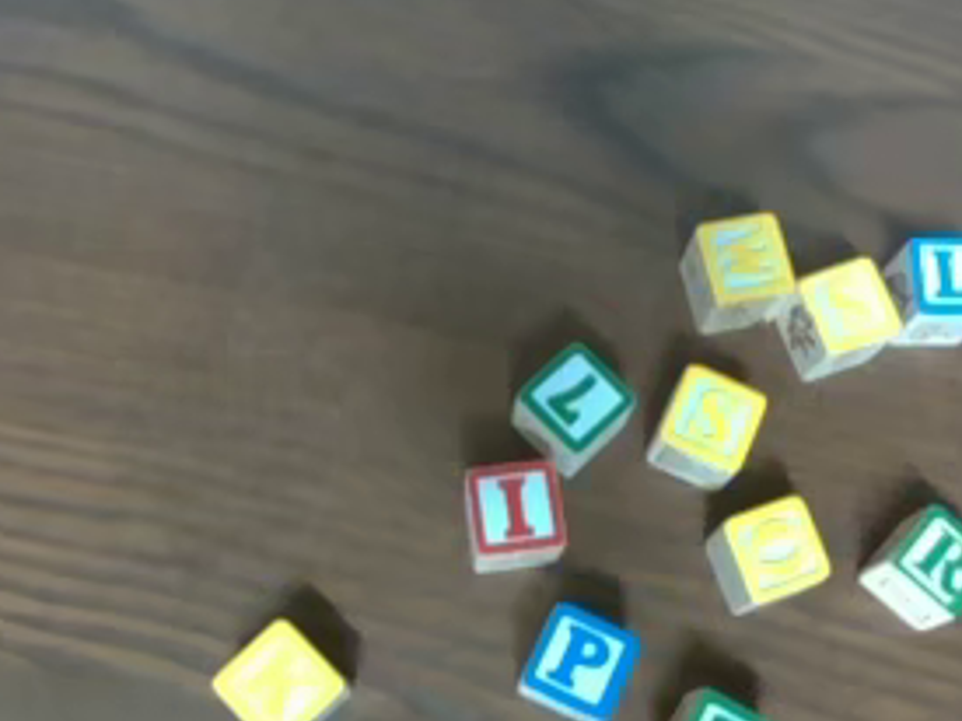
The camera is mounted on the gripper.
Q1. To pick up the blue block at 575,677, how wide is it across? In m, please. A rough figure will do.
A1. around 0.03 m

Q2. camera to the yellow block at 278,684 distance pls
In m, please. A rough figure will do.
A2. around 0.35 m

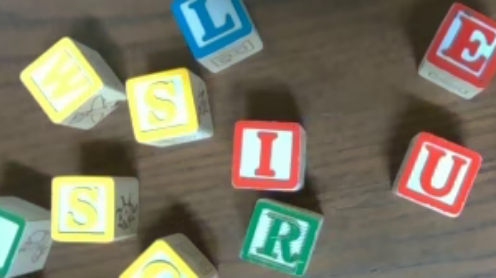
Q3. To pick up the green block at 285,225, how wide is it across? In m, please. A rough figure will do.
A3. around 0.03 m

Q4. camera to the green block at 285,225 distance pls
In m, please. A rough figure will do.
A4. around 0.24 m

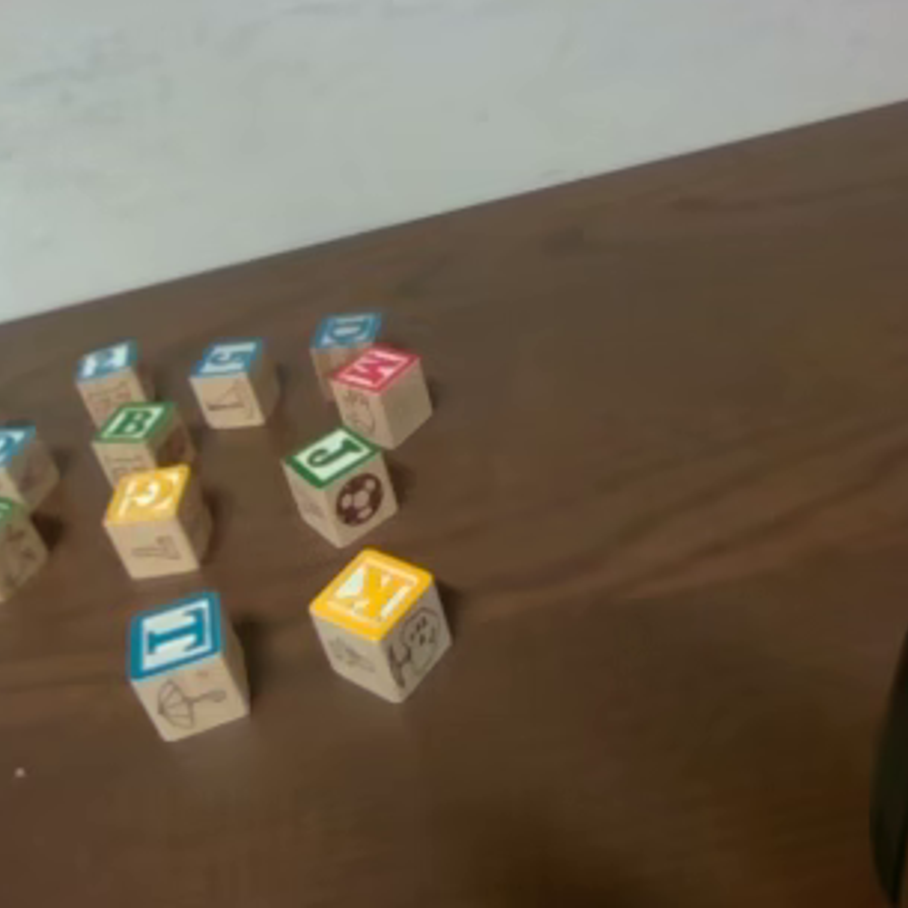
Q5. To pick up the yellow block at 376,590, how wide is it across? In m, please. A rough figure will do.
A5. around 0.03 m

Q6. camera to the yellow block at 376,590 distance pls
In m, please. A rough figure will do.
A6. around 0.30 m

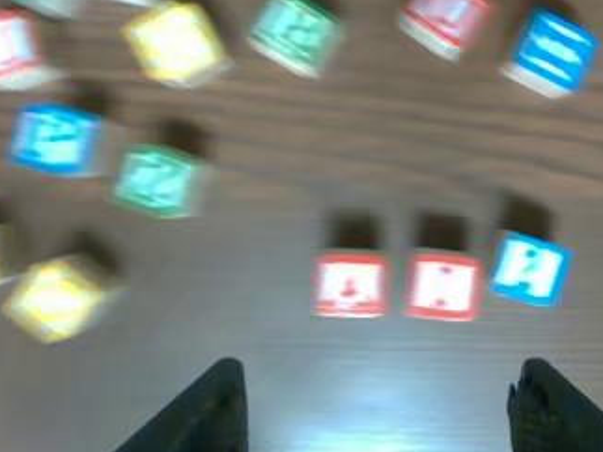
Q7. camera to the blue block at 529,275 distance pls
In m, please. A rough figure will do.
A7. around 0.30 m

